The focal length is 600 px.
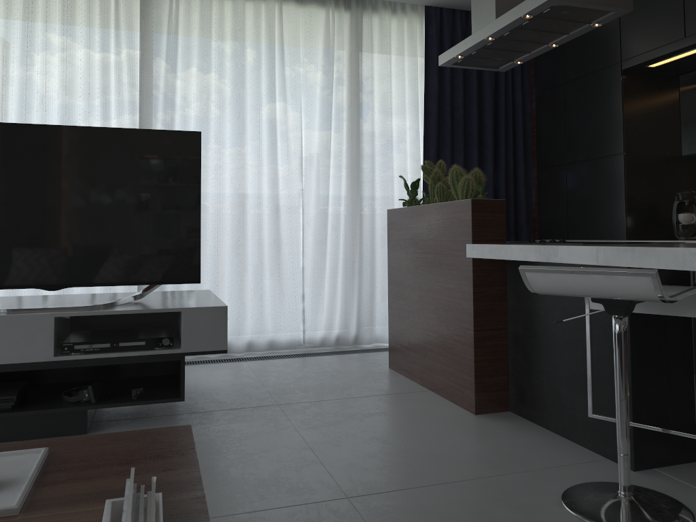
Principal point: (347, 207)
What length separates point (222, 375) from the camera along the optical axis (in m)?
3.48

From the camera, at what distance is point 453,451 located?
2.22 m

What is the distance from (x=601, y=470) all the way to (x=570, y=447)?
0.23 meters

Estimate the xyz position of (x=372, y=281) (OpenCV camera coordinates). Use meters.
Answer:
(0.18, 0.55, 4.40)

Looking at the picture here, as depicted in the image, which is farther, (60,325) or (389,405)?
(389,405)

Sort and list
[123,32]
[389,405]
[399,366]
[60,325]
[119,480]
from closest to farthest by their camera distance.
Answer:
[119,480] → [60,325] → [389,405] → [399,366] → [123,32]

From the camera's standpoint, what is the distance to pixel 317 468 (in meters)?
2.07

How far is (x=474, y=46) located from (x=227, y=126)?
1.84 meters

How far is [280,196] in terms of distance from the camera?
4261 millimetres

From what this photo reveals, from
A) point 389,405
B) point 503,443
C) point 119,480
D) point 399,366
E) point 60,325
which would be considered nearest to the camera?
point 119,480

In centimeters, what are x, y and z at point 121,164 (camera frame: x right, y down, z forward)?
(-101, -19, 267)

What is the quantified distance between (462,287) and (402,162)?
74.4 inches

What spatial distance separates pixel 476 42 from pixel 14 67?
2878 millimetres

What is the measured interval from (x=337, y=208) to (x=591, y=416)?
102 inches

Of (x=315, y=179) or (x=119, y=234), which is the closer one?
(x=119, y=234)

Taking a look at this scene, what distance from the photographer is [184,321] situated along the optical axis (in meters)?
2.52

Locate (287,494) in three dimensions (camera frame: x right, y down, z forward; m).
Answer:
(-0.19, 0.89, 1.86)

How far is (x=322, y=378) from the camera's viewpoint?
338 cm

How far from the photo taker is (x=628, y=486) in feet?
5.72

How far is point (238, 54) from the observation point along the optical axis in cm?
415

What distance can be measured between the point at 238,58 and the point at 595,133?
8.25 ft

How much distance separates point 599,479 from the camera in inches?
77.0

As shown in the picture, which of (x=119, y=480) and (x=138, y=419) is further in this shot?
(x=138, y=419)
